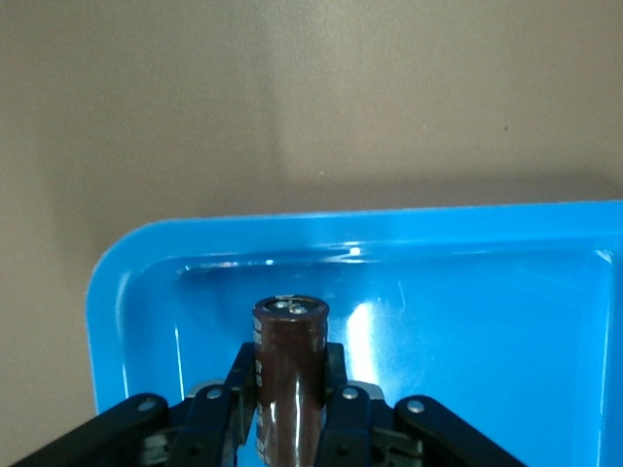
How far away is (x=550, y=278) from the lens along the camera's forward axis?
0.609 feet

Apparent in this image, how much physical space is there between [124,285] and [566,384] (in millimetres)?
217

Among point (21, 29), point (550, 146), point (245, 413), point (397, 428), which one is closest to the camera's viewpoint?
point (397, 428)

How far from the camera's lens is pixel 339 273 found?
17.6cm

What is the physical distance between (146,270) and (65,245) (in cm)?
5.6

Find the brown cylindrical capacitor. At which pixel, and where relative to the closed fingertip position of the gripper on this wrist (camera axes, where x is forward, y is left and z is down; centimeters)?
(290, 375), offset (-2.9, -0.2, -1.3)

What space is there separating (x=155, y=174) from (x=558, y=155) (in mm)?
189

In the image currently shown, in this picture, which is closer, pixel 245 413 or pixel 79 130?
pixel 245 413

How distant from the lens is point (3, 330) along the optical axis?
0.170m

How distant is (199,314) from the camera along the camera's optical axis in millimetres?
173

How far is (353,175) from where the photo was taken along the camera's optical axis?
0.568 feet

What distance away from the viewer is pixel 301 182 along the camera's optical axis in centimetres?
17.2

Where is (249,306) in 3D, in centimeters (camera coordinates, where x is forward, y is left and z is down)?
(17.5, 3.0, 3.2)

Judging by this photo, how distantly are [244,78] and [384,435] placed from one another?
147 millimetres

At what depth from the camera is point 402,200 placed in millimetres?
176

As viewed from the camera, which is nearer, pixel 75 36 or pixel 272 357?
pixel 272 357

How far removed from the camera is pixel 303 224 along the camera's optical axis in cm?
14.1

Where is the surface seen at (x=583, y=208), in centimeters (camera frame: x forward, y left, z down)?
(14.9, -10.7, -1.2)
